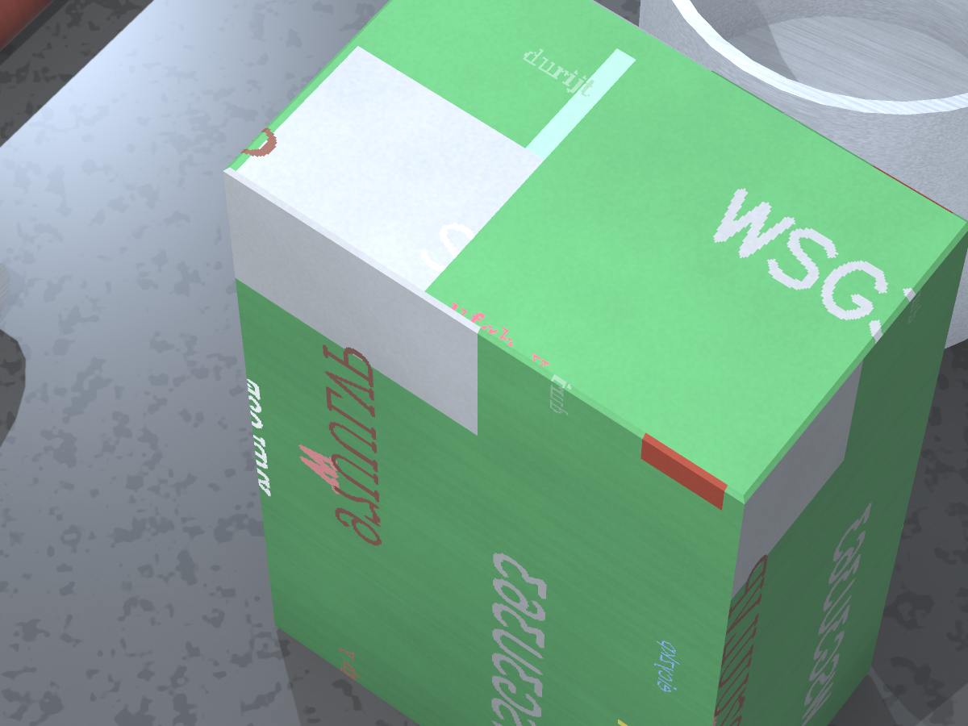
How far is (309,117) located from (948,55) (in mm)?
239

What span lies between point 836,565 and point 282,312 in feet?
0.346

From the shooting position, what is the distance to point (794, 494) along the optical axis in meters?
0.500

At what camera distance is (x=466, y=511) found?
1.777 feet

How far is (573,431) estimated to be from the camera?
0.495 m

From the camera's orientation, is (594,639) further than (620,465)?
Yes

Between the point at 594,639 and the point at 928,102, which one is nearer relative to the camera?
the point at 594,639

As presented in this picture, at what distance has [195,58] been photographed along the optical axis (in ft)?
2.345

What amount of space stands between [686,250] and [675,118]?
0.082ft

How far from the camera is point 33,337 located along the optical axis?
67.6 cm

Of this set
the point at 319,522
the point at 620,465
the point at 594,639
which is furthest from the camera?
the point at 319,522

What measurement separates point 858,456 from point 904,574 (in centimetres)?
12.9

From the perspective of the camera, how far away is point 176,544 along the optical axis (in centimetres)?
65.0

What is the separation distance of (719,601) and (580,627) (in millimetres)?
47

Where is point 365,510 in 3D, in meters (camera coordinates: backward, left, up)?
(-0.569, 0.021, -0.026)

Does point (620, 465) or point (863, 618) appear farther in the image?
point (863, 618)

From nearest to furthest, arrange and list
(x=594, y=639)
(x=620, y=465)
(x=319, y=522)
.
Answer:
(x=620, y=465), (x=594, y=639), (x=319, y=522)

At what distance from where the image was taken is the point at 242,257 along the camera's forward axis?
526mm

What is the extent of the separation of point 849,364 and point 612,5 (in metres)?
0.250

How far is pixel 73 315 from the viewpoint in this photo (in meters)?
0.679

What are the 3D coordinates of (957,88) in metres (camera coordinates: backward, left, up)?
(-0.706, -0.103, 0.060)

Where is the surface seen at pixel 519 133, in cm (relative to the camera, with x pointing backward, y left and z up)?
(-51.1, -0.6, 3.6)

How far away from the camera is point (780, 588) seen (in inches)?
20.76
